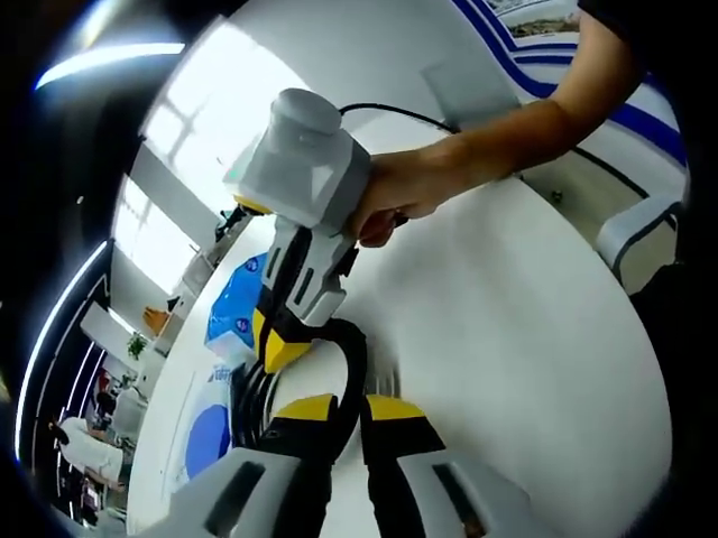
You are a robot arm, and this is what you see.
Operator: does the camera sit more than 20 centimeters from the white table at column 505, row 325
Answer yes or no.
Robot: no
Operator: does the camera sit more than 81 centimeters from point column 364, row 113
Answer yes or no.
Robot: yes
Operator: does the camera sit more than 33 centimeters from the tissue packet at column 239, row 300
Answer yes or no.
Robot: no
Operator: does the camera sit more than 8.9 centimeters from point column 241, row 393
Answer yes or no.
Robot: yes
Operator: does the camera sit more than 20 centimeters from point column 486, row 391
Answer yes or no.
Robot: no
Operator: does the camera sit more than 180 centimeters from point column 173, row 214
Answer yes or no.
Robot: yes
